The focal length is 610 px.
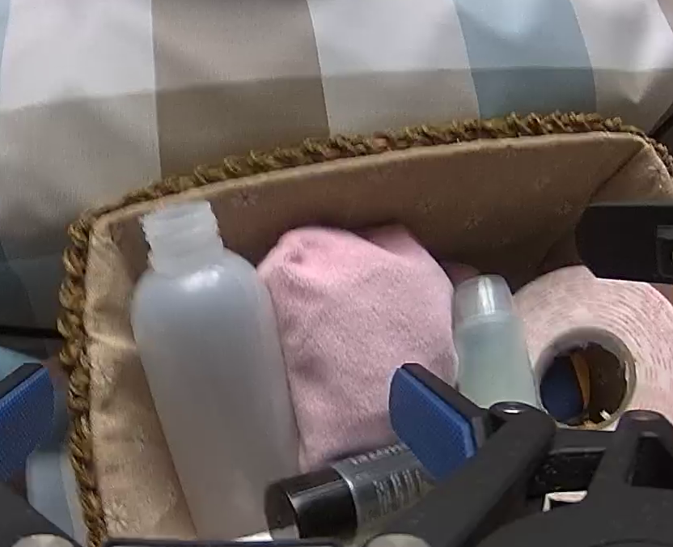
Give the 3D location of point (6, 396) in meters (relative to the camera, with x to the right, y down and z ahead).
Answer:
(-0.061, 0.024, 0.100)

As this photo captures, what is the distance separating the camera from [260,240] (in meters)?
0.198

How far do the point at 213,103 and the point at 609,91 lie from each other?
0.572 ft

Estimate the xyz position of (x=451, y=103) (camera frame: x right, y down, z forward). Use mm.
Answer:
(46, -65, 226)

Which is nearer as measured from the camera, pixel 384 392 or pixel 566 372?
pixel 384 392

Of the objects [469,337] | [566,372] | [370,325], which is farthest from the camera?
[566,372]

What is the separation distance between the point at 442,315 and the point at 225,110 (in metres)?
0.106

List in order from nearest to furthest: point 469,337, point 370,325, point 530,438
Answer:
point 530,438 → point 370,325 → point 469,337

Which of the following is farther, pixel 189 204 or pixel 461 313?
pixel 461 313

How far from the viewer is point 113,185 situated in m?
0.200

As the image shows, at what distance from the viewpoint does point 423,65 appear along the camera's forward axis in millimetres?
225

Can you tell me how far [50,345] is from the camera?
218 millimetres

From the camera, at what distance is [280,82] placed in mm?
214

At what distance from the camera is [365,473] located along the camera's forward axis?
18.4 cm

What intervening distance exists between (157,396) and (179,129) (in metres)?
0.094

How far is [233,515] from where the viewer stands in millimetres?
187

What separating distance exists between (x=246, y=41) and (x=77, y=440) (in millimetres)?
154

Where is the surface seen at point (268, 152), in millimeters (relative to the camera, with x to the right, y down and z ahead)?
(-23, -43, 210)

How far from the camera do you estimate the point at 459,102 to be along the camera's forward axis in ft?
0.745

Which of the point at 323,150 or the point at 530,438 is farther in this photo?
the point at 323,150

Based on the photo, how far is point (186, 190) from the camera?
0.186 meters

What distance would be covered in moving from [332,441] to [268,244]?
0.069 metres

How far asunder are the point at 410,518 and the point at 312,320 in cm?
12.2
